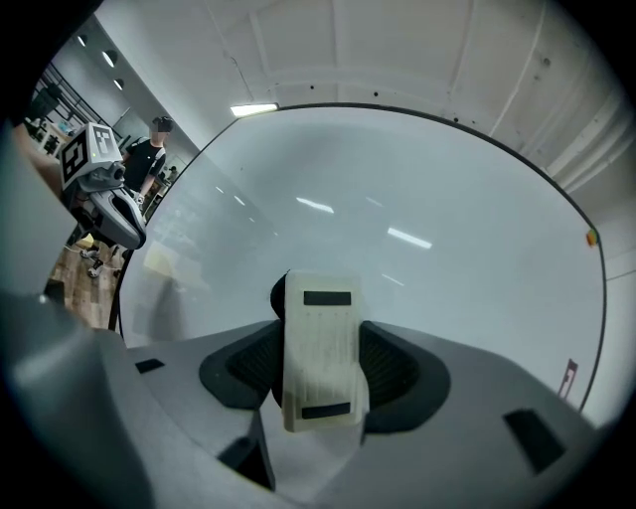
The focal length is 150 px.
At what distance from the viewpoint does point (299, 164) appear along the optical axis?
209 mm

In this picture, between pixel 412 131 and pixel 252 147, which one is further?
pixel 252 147

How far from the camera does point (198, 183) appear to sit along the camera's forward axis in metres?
0.302

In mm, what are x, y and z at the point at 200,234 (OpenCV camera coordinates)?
(-199, -26, 213)

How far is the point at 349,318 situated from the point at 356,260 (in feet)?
0.196

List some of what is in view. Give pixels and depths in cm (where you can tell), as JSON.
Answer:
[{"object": "eraser", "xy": [320, 349], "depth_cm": 8.2}, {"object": "person", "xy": [150, 150]}, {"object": "whiteboard", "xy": [417, 200], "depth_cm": 14.0}]

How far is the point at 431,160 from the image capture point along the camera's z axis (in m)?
0.155

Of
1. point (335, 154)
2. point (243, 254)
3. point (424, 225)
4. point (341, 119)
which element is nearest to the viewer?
point (424, 225)

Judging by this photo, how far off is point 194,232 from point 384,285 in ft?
0.987

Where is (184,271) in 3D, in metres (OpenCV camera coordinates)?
(-0.215, 0.035, 0.191)

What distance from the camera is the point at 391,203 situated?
0.147 meters

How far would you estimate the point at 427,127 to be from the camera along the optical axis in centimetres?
18.3

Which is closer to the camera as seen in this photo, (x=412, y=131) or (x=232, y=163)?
(x=412, y=131)

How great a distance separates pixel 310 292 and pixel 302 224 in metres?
0.095

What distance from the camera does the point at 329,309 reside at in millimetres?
85

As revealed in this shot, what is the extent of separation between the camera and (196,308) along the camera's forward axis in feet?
0.523

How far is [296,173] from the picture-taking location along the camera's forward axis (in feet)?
0.662

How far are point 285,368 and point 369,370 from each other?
53mm
